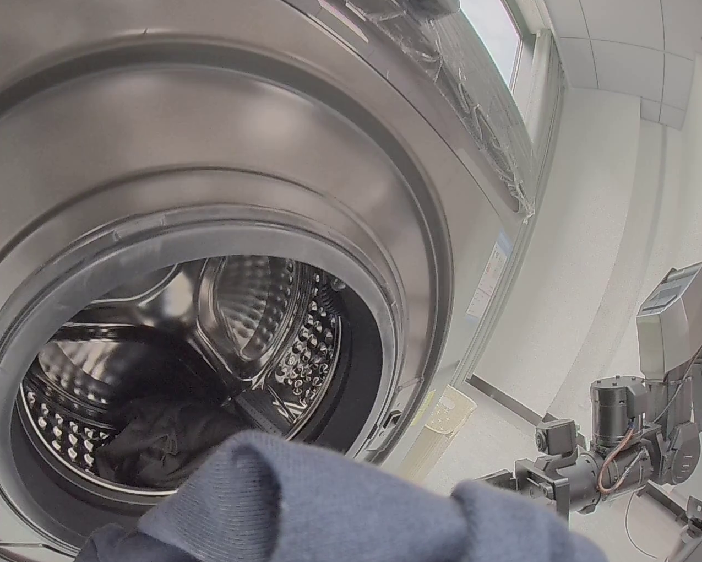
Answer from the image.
The point at (179,329): less than 600 millimetres from camera? (Y/N)
Y.
Which has the larger depth value, the point at (234,228) or the point at (416,96)? Answer in a sentence.
Of the point at (234,228) and the point at (416,96), the one with the larger depth is the point at (416,96).
I want to know how far the point at (145,333) is from the camera. Answer in a sentence.
The range from the camera to the point at (145,333) is 349 millimetres.
How much greater is the camera distance to the point at (459,215) than to the point at (368,176)? Answer in a sentence.
The point at (459,215) sits deeper in the scene than the point at (368,176), by 66 millimetres.
The point at (348,79) is how far from the camera? Answer in a sentence.
The point at (348,79) lies at roughly 129 millimetres from the camera.
